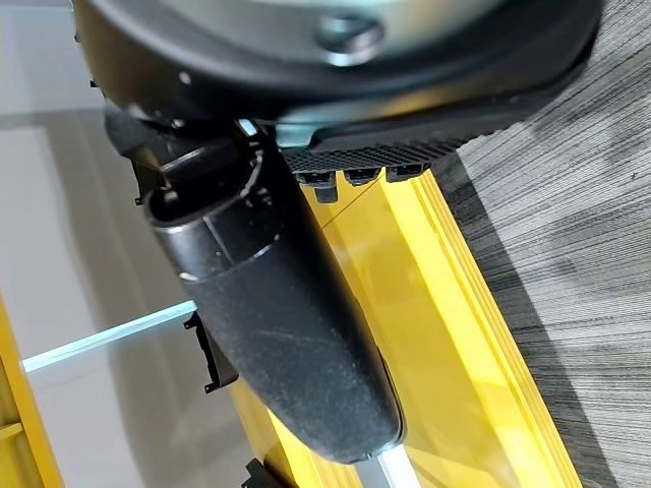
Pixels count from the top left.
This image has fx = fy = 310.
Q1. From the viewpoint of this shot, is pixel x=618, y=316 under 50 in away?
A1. yes

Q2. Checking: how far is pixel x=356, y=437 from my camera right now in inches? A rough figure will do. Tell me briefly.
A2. Somewhere near 4 in.

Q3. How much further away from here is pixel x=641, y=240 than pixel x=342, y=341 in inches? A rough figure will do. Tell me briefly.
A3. Around 17 in, I think.

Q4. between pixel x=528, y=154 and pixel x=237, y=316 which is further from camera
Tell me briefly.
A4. Pixel x=528, y=154.

